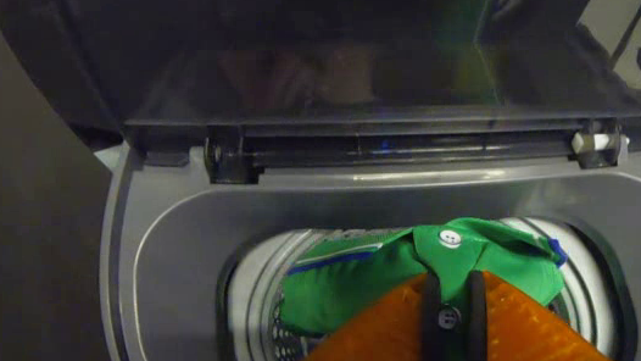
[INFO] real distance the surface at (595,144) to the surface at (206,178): 24.9 centimeters
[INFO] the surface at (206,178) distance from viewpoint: 24.5 centimeters
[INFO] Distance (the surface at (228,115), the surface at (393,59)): 10.5 centimeters
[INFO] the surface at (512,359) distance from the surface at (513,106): 17.5 centimeters
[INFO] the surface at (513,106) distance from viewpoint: 20.8 centimeters
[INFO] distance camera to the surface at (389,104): 21.4 centimeters
